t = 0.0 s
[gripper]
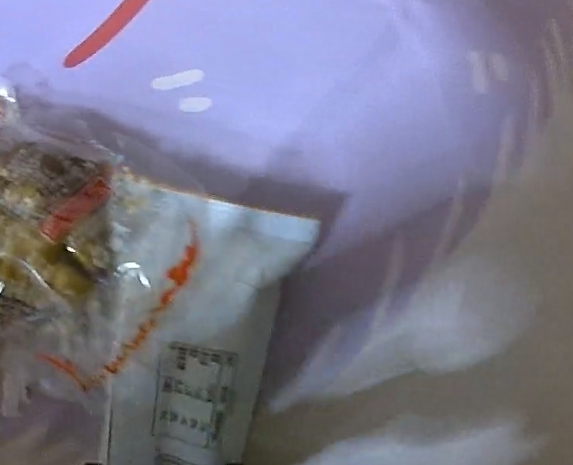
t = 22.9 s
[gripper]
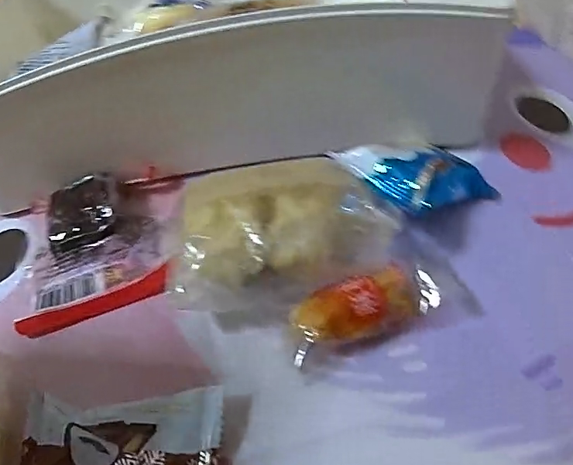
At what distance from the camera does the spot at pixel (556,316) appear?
0.18 m
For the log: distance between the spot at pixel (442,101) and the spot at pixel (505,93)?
0.10 m
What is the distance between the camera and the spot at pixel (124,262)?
0.22 m
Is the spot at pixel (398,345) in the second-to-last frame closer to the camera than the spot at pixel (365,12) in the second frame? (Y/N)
Y
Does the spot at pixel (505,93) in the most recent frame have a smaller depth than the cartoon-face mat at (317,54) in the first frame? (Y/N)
N
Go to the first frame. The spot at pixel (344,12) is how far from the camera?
0.13 m
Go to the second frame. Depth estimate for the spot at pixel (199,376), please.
0.18 m
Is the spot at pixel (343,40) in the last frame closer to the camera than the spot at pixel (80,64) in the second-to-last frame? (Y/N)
N
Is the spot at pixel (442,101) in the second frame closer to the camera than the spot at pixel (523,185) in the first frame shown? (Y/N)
N
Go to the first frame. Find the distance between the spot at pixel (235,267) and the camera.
0.10 m
